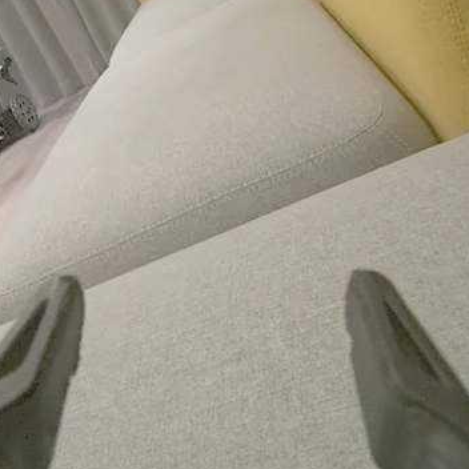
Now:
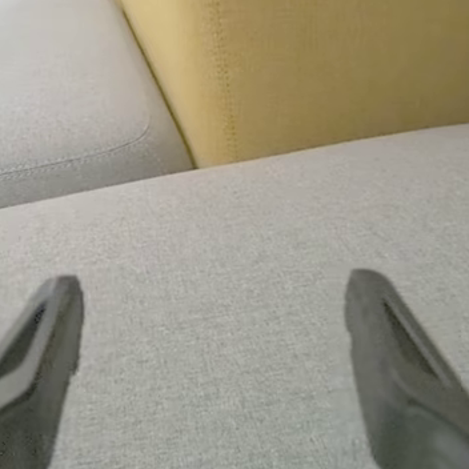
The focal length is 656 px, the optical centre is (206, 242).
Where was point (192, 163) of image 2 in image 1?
[436, 136]
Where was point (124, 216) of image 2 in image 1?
[391, 200]
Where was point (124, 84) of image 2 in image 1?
[347, 73]
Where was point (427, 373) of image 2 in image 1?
on the gripper
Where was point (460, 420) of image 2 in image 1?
on the gripper
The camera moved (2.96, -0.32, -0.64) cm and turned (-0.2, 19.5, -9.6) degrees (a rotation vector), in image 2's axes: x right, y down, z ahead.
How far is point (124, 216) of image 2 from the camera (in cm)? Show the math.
Same point in image 1: (391, 200)
Lens distortion: small
Without the rotation = (391, 200) rotated by (0.2, -19.5, 9.6) degrees = (168, 211)
Disparity in x = 168 − 124 = 44 px
Pixels from centre = 168 − 206 = -38 px
Depth = (focal length × move right − pixels from centre × move ahead) / disparity = (656 × 2.96 − (-38) × (-0.64)) / 44 = (1941.76 − 24.32) / 44 = 1917.44 / 44 = 43.6 cm
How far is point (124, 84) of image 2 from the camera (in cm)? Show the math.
Same point in image 1: (347, 73)
Lens distortion: small
Without the rotation = (347, 73) rotated by (0.2, -19.5, 9.6) degrees = (148, 81)
Disparity in x = 148 − 124 = 24 px
Pixels from centre = 148 − 206 = -58 px
Depth = (focal length × move right − pixels from centre × move ahead) / disparity = (656 × 2.96 − (-58) × (-0.64)) / 24 = (1941.76 − 37.12) / 24 = 1904.64 / 24 = 79.4 cm
